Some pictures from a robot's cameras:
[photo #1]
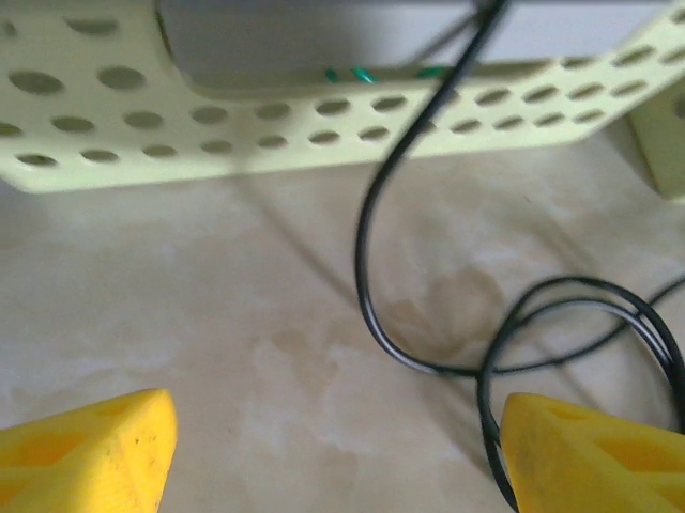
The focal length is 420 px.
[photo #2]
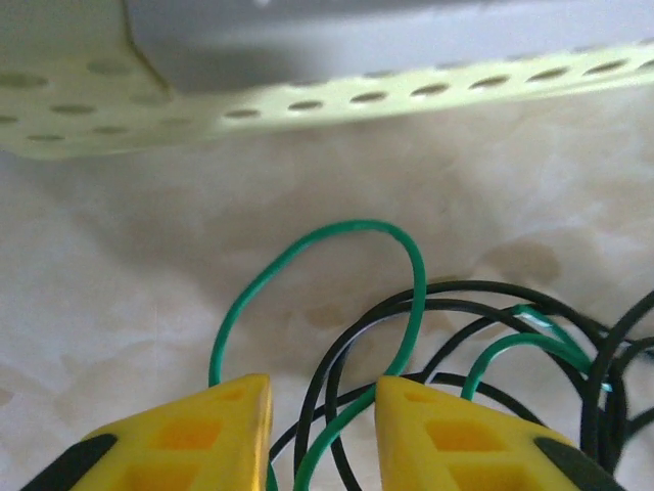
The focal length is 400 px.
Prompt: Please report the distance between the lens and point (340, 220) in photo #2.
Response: approximately 11.6 cm

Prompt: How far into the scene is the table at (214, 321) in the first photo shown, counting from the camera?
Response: approximately 12.3 cm

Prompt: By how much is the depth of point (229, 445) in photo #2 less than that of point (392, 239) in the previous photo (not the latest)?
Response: 7.6 cm

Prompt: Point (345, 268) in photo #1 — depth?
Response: approximately 13.4 cm

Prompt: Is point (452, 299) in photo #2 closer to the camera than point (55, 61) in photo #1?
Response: no

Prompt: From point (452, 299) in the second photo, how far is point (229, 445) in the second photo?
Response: approximately 7.7 cm

